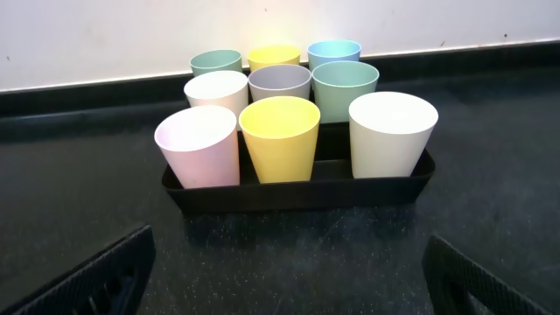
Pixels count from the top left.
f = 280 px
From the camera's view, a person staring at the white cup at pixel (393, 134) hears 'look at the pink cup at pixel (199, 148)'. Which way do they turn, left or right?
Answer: Left.
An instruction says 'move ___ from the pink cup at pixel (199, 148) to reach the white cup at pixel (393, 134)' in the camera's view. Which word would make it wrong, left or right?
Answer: Left.
